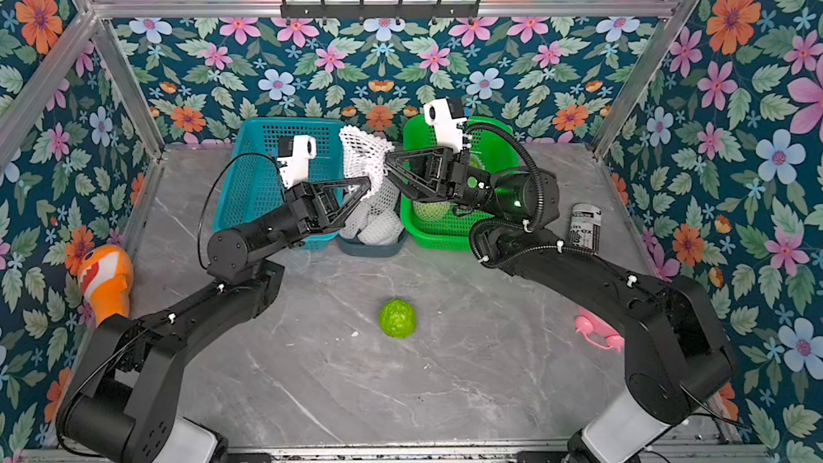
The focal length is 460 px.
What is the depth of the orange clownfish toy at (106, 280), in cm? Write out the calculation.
True size ≈ 10.3 cm
Opposite edges: (80, 280), (131, 280)
Size in the image = 131 − 80 = 51 px
Depth = focal length × true size / size in the image = 460 × 10.3 / 51 = 92.9 cm
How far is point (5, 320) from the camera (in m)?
0.760
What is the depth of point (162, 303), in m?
0.948
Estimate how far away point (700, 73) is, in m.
0.915
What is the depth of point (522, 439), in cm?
80.8
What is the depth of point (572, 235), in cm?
102.1
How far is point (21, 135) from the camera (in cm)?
73.2
